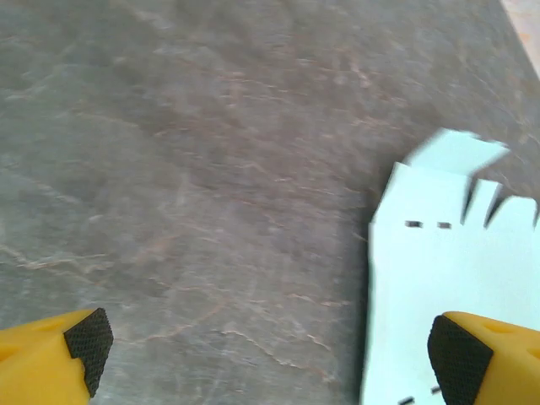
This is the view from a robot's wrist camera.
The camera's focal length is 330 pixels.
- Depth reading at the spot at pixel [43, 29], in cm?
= 15.0
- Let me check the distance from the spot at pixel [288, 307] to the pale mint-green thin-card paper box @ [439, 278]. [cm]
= 16.1
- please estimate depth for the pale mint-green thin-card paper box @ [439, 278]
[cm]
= 29.6
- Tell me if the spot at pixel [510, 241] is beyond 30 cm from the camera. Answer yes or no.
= Yes.
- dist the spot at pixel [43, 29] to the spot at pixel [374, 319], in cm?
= 26.9
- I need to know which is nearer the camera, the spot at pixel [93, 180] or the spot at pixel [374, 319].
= spot at pixel [93, 180]
